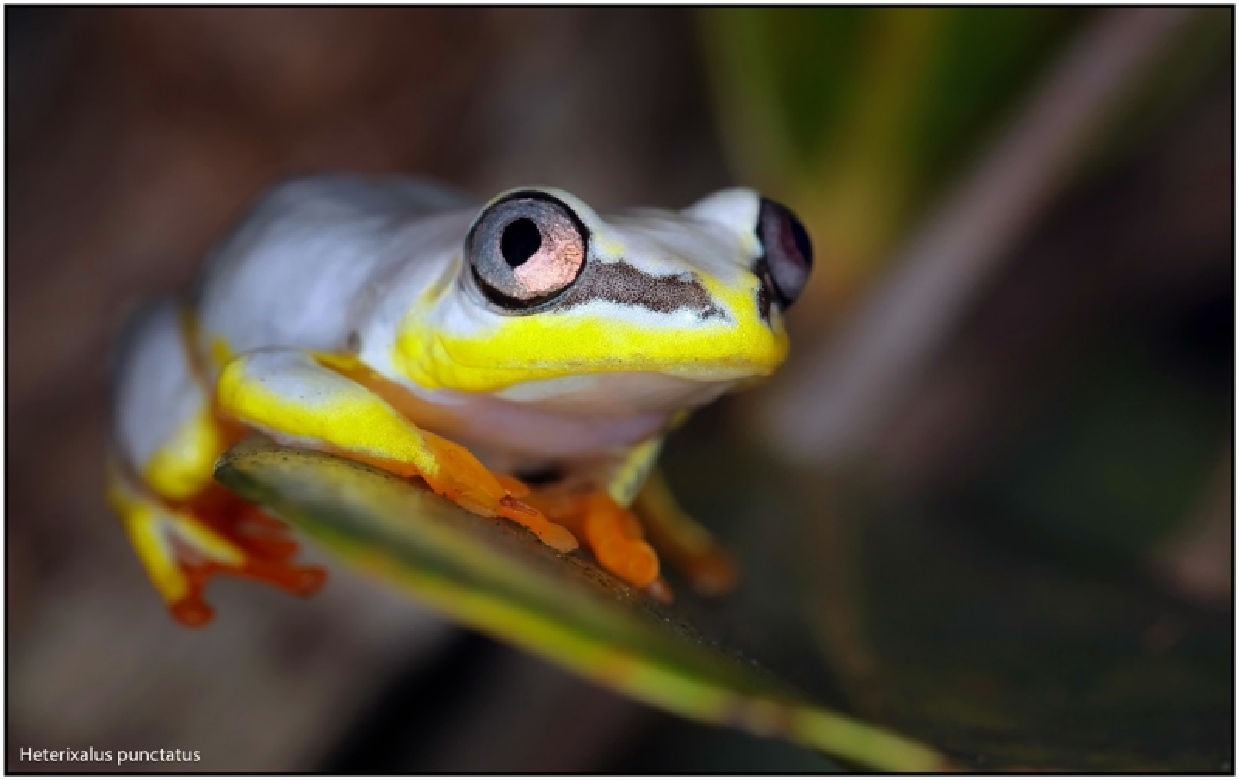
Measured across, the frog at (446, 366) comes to 1.1 cm.
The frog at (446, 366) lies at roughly 4.8 cm from the camera.
